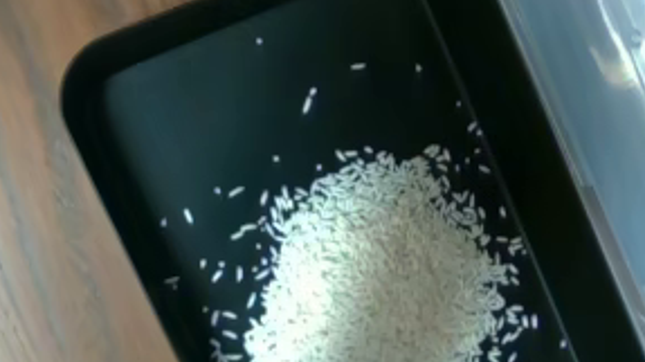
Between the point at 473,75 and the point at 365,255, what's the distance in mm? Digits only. 98
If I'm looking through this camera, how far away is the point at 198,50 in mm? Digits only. 309
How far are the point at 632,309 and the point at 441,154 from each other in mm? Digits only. 133
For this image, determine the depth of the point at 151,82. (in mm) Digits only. 302
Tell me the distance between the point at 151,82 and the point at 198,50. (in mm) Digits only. 24
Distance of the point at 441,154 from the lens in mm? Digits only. 347
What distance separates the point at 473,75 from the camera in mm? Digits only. 343
